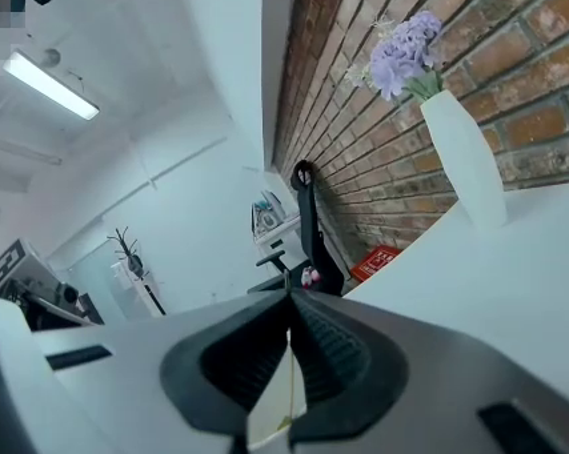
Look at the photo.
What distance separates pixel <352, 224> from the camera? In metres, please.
1.150 metres, roughly.
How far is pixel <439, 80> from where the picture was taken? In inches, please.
7.1 inches from the camera.
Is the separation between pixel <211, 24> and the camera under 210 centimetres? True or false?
true
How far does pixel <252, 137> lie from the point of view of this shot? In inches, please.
72.0 inches, roughly.
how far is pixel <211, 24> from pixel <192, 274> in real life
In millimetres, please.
Straight line: 2741 millimetres.
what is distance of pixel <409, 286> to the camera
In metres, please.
I'd estimate 0.265 metres.
